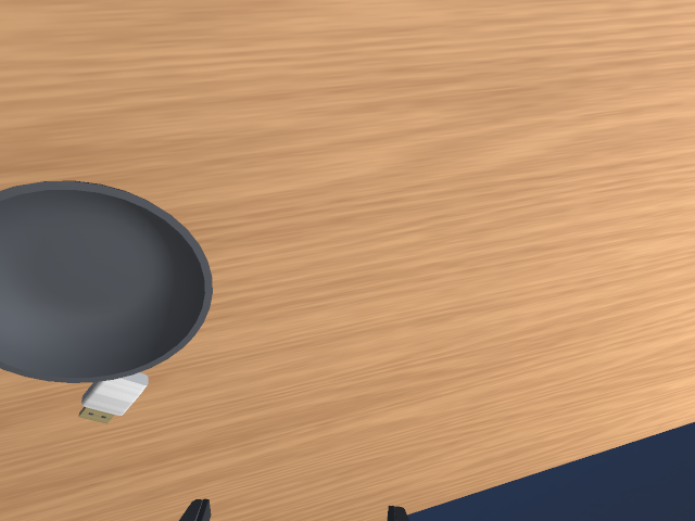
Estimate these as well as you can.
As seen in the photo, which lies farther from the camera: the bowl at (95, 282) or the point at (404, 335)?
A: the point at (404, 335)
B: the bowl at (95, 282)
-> A
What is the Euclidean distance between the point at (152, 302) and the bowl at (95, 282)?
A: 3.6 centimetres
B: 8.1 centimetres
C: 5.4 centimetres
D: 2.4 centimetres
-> D
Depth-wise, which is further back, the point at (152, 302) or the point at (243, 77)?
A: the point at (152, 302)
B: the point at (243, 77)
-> A
